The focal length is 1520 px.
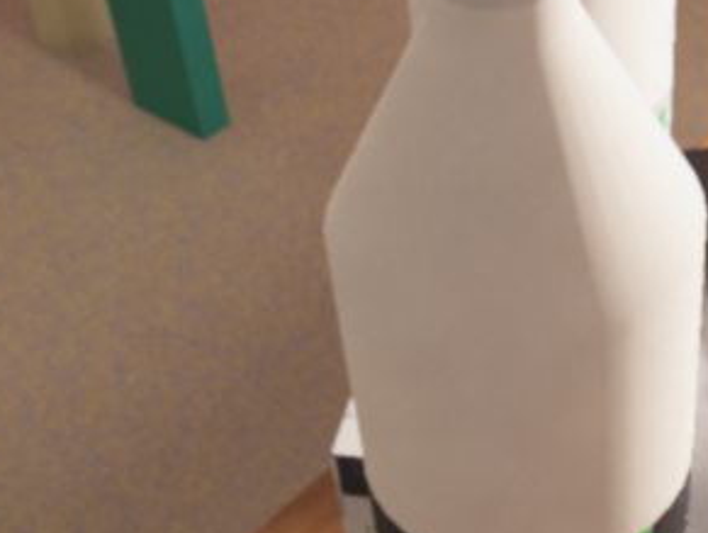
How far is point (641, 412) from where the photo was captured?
13.58 inches

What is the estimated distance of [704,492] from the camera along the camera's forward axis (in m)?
0.576

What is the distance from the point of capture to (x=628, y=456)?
0.352 metres

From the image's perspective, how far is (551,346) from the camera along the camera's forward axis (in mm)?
320

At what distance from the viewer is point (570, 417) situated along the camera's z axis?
0.335 metres

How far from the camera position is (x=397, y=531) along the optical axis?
388 millimetres

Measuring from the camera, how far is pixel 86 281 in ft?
5.806

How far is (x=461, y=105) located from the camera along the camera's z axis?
311 millimetres

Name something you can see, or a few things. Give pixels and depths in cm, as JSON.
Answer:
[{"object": "bottle", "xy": [524, 383], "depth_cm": 32.7}]

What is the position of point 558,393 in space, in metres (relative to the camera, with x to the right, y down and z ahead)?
(0.045, 0.027, 0.330)

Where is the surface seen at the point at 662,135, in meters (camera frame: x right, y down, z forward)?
(0.069, -0.030, 0.338)
